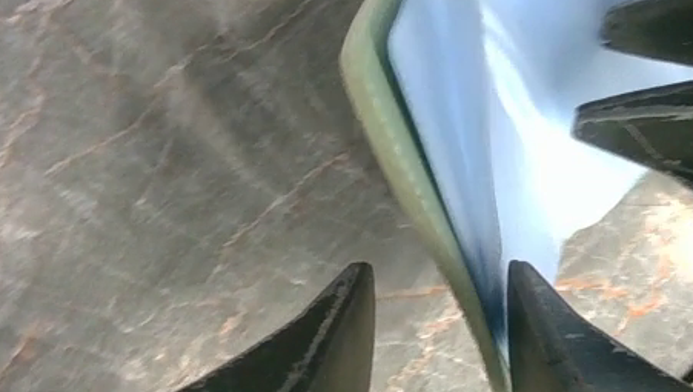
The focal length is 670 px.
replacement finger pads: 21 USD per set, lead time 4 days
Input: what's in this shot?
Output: A thin, bendy-looking pale blue and white item with a greenish edge sits over a grey marble-look surface, with dark gripper fingers at the bottom and dark pointed tips at the right.
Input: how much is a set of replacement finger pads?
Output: 21 USD
Input: Need to know if pixel (283, 63) is further from the camera than pixel (384, 369). Yes or no?
Output: no
Input: Give me the range from the camera to pixel (269, 294). [mm] Answer in a sentence.
Output: Seen from the camera, pixel (269, 294) lies at a depth of 178 mm.
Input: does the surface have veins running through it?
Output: yes, it does
Input: how far past pixel (417, 3) is pixel (609, 59), depth-wise
[mm] Answer in a sentence.
Output: The front-to-back separation from pixel (417, 3) back to pixel (609, 59) is 30 mm.
Input: Looking at this photo, what's the depth of the point seen at (507, 114), in mm? Answer in a sentence.
Output: The camera is separated from the point seen at (507, 114) by 179 mm.
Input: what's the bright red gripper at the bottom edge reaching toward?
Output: gripper's black, not red; it's at the pale blue item
